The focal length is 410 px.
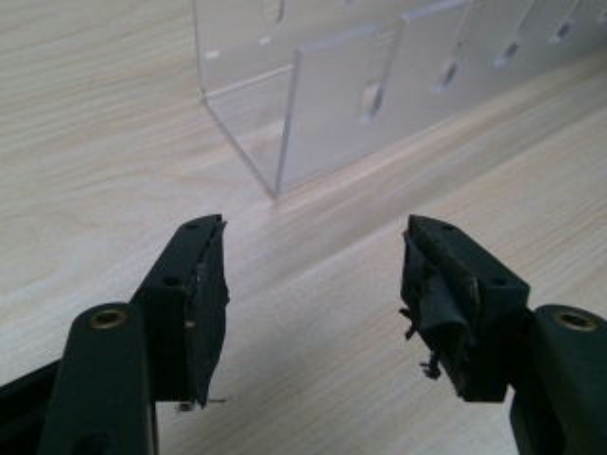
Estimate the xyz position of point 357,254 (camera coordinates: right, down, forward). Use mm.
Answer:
(21, 11, 160)

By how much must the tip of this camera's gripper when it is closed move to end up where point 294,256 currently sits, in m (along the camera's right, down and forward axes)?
(-0.007, 0.004, 0.042)

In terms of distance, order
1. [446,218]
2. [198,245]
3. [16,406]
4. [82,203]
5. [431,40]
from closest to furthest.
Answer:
[16,406] < [198,245] < [431,40] < [82,203] < [446,218]

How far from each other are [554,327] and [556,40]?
18.8 cm

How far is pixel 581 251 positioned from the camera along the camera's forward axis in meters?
0.18

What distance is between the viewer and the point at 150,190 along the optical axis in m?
0.16

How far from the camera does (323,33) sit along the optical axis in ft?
0.65

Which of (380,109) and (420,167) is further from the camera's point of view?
(420,167)

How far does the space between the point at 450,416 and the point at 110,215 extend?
138 mm

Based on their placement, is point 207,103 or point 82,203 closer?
point 82,203

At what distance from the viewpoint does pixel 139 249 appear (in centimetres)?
14.8

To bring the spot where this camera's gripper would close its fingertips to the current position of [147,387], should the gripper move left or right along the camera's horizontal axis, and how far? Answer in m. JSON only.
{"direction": "left", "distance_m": 0.024}

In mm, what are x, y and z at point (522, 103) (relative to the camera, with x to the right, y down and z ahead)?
(115, -65, 221)

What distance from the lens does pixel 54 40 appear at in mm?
197

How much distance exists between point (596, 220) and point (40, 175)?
235 millimetres

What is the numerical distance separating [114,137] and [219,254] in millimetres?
107

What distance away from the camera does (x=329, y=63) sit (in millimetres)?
110

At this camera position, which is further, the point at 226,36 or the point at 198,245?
the point at 226,36

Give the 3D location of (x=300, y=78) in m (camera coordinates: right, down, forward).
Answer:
(-0.001, -0.039, 0.108)

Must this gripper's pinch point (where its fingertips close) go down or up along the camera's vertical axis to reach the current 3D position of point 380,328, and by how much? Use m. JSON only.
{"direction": "down", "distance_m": 0.028}

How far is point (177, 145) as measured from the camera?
17.5cm

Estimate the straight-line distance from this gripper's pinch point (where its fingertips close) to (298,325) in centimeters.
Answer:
3.9

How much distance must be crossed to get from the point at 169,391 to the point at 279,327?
2.72 inches

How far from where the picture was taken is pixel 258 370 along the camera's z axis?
5.22 inches

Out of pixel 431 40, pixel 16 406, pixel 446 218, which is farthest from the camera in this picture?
pixel 446 218

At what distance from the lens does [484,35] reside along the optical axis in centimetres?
15.1

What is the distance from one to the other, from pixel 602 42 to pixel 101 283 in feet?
0.96
